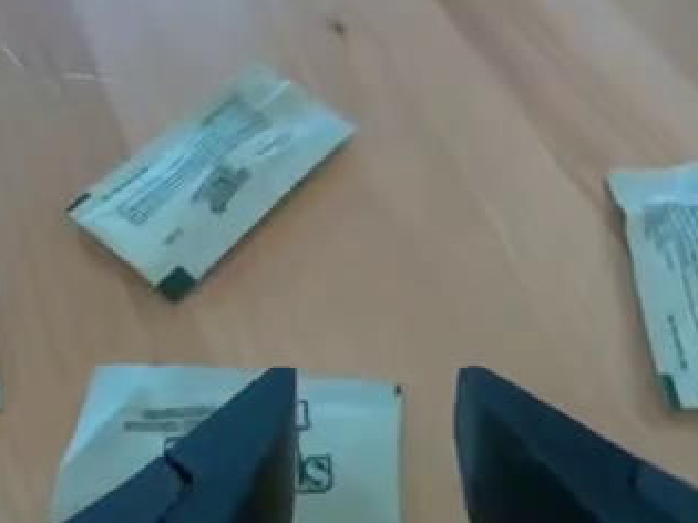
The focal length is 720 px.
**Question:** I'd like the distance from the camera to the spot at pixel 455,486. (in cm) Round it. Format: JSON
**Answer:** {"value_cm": 13}

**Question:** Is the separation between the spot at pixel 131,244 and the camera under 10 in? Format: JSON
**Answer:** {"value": true}

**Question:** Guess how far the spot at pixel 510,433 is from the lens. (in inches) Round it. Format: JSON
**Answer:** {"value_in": 3}

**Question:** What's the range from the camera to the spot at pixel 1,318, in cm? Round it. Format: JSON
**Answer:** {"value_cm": 14}

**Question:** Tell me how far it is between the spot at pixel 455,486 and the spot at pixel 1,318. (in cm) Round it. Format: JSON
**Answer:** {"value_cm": 10}

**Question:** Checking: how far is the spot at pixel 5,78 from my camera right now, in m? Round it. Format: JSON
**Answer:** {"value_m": 0.18}

